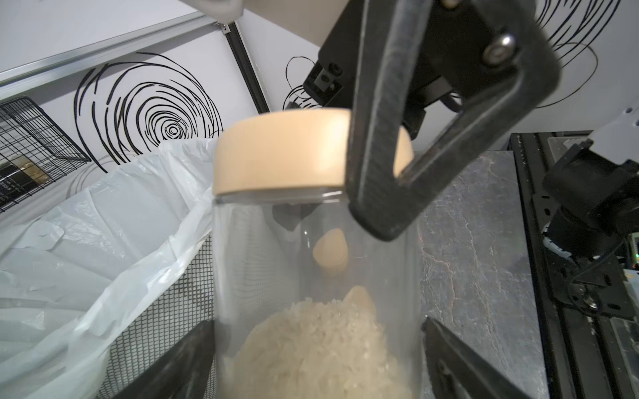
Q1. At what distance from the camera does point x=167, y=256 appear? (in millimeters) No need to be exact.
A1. 138

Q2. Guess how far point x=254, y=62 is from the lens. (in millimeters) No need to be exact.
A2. 712

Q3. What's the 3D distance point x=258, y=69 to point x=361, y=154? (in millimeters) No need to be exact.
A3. 799

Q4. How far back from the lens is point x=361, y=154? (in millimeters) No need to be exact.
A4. 55

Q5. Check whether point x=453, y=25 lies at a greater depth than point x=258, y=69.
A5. No.

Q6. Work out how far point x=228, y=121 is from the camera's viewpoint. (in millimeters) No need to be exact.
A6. 704

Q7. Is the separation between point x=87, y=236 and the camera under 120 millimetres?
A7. No.

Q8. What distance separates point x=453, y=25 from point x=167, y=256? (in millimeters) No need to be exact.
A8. 171

